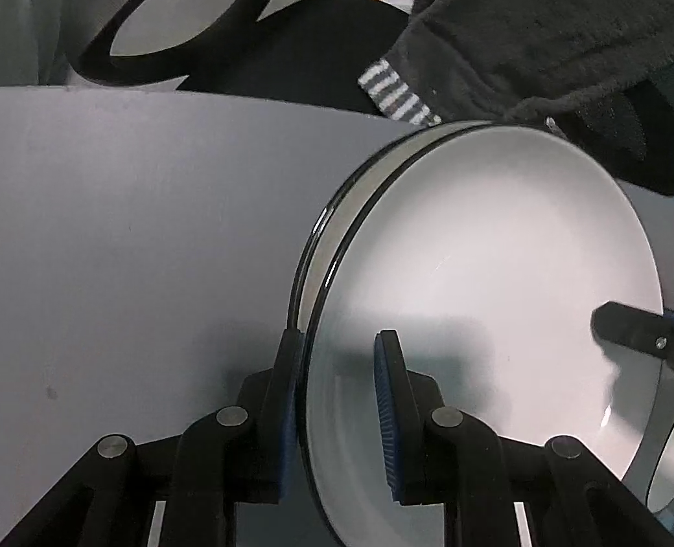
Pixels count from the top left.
what depth is the spot at (56, 74) at
Round it. Use a full sentence.
Seen from the camera, the spot at (56, 74) lies at a depth of 64 cm.
Say whether the spot at (59, 18) sits closer to the lens than the spot at (529, 108) does.
No
The spot at (116, 171) is how far from the camera? Round it. Use a full sentence.
Seen from the camera, the spot at (116, 171) lies at a depth of 14 cm.
Not the pixel distance, the real one: how far is the spot at (35, 40) from the spot at (116, 171)? Round it. Use a full sentence.
A string stretched from the spot at (35, 40) to the spot at (116, 171) would measure 73 cm.
Checking: how far is the spot at (214, 377) from the spot at (529, 108)? Round it. Use a full sentence.
Measured point to point, the spot at (214, 377) and the spot at (529, 108) are 41 cm apart.
Is the gap between the camera and the spot at (608, 432) smaller than 29 cm?
Yes
